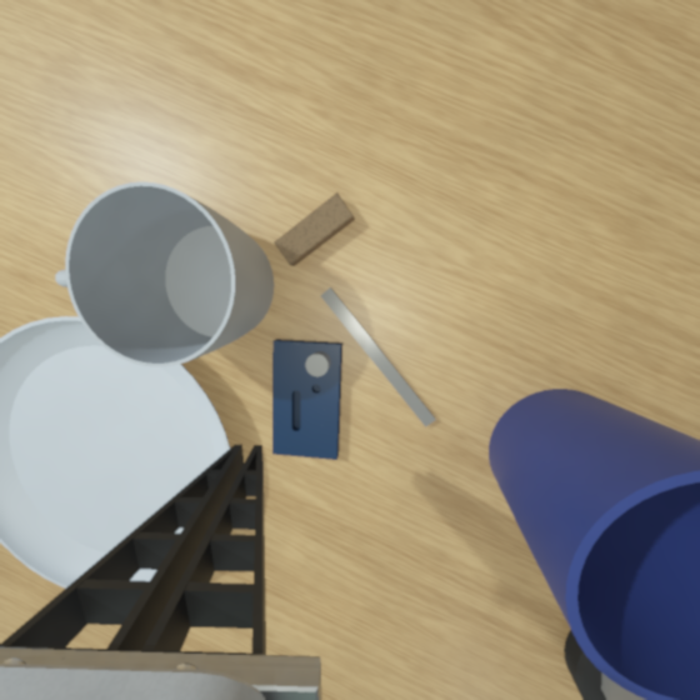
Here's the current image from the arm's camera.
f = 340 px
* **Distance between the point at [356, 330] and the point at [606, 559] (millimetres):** 204 mm
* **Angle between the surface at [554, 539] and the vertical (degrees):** 1 deg
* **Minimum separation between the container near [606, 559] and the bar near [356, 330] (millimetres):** 42 mm
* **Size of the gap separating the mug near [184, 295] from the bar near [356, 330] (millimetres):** 34 mm
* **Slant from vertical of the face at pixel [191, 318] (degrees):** 89 deg
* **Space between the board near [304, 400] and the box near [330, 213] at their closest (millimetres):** 52 mm
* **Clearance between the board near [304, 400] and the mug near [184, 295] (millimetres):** 16 mm
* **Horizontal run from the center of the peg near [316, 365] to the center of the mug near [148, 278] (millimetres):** 94 mm
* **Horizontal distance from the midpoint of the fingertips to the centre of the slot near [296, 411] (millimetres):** 11 mm
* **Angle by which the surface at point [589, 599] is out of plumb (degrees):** 2 deg
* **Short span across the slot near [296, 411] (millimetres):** 7 mm
